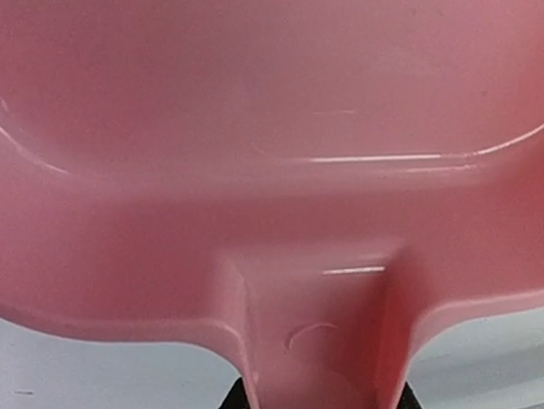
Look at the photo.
Say the depth of the point at (413, 207).
(A) 12 cm
(B) 5 cm
(C) 8 cm
Answer: (C) 8 cm
Could you estimate how far the point at (19, 168) is from the camera?
(A) 4 cm
(B) 8 cm
Answer: (B) 8 cm
how far away is the point at (504, 217) from the point at (19, 168)
(A) 9 cm
(B) 18 cm
Answer: (A) 9 cm
camera to the point at (14, 107) distance pls
(A) 7 cm
(B) 4 cm
Answer: (A) 7 cm
Say the depth of the point at (504, 217).
(A) 7 cm
(B) 5 cm
Answer: (A) 7 cm
